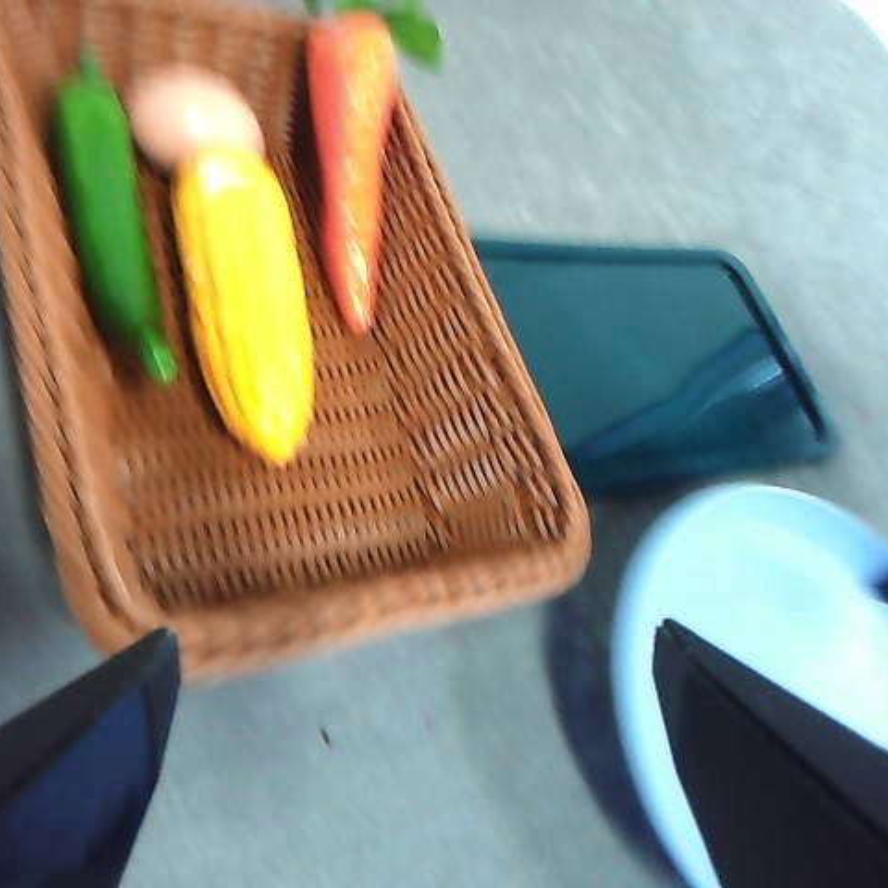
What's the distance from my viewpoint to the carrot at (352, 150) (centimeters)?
Close to 38.9 cm.
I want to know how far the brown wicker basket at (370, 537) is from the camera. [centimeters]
35.1 cm from the camera.
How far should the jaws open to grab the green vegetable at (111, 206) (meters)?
Approximately 0.028 m.
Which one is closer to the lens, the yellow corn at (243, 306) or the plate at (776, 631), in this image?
The yellow corn is nearer the lens.
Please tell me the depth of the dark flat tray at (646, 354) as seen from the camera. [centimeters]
50.9 cm from the camera.
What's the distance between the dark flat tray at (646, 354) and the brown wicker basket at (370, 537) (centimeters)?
roughly 24.2 cm
